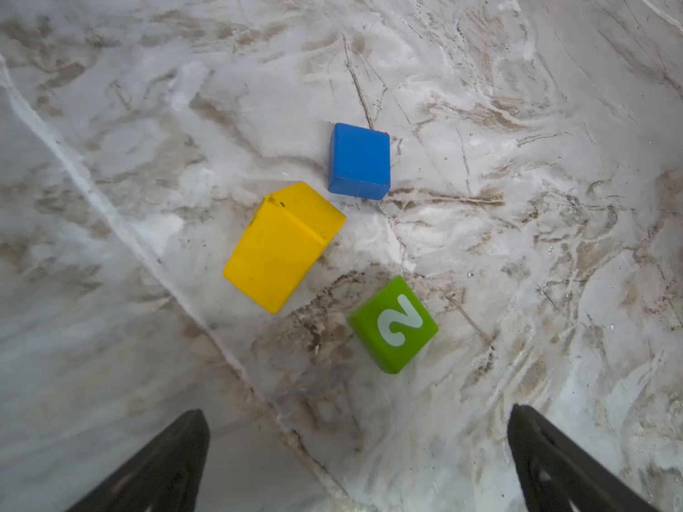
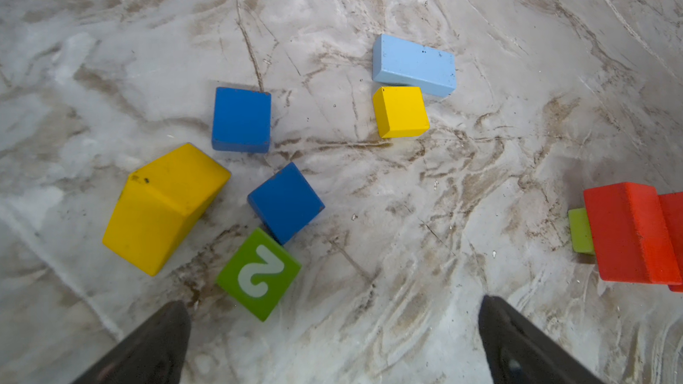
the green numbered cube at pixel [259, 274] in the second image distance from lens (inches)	5.6
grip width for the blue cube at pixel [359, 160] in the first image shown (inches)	1.2
